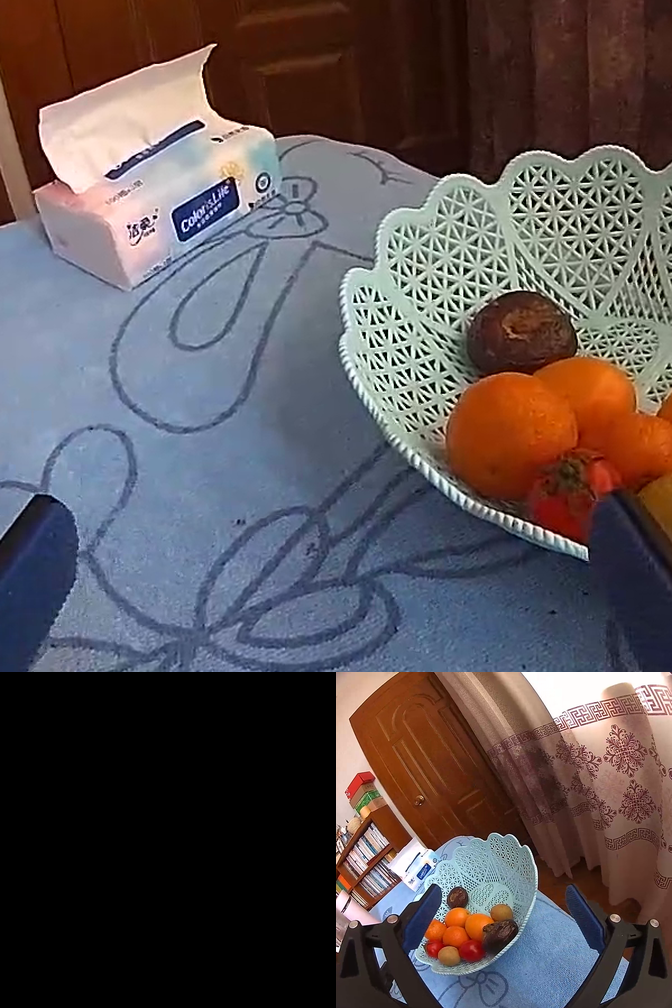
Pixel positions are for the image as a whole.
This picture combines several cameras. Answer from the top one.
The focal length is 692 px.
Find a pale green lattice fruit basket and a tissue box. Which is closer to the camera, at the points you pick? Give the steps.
Pale green lattice fruit basket: pixel (652, 230), depth: about 29.5 cm
Tissue box: pixel (159, 207), depth: about 36.5 cm
Depths: 29.5 < 36.5
Closer: pale green lattice fruit basket
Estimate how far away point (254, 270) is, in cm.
36.2
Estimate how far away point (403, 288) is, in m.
0.273
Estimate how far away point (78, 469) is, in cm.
25.3
